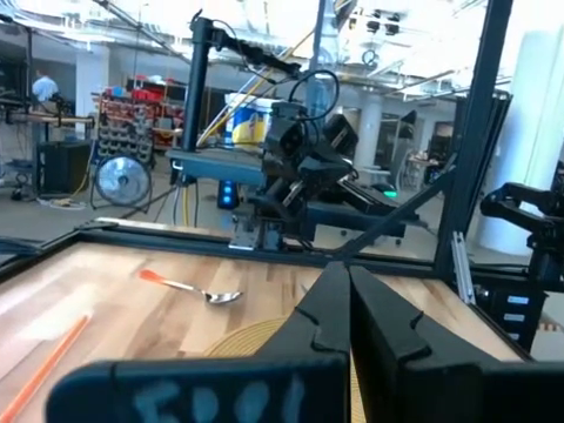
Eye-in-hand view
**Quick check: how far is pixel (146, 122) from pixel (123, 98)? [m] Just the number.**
0.36

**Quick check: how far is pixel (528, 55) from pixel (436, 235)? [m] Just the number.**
3.68

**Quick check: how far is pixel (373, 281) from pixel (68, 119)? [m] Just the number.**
4.24

